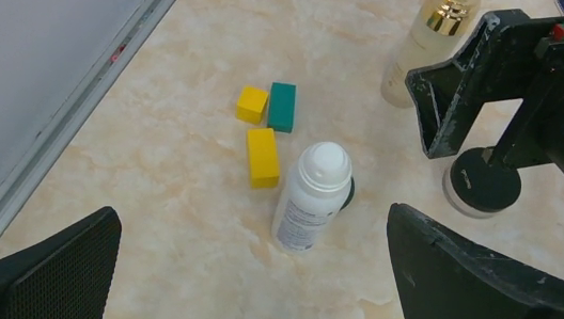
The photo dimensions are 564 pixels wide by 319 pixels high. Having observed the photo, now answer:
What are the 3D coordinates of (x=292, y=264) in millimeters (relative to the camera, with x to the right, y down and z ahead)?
(8, 91, 405)

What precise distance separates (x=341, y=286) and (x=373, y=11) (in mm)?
322

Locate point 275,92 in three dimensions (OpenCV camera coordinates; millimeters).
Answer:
(-8, -68, 465)

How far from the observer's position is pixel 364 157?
1.507ft

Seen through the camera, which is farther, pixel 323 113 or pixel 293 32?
pixel 293 32

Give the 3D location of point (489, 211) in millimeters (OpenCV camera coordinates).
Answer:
(185, 47, 424)

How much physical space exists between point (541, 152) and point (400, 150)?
18.5cm

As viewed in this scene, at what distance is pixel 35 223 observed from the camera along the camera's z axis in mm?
395

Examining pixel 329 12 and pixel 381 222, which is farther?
pixel 329 12

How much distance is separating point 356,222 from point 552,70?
0.743 feet

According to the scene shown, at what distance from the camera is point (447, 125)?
0.928 feet

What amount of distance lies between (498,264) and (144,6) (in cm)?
53.8

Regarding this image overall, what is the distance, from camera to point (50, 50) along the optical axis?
0.447 metres

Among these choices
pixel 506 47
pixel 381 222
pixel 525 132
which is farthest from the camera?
pixel 381 222

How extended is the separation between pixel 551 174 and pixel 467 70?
28.1 centimetres

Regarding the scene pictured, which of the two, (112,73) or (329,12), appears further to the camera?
(329,12)

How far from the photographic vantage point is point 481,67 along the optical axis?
0.247 metres

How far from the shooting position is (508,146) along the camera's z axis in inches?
10.99

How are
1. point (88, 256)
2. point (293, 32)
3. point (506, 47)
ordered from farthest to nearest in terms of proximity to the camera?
1. point (293, 32)
2. point (506, 47)
3. point (88, 256)

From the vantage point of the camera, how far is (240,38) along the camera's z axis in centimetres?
50.7

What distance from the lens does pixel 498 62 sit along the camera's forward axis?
0.806 ft

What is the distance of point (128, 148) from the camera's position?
0.436 meters
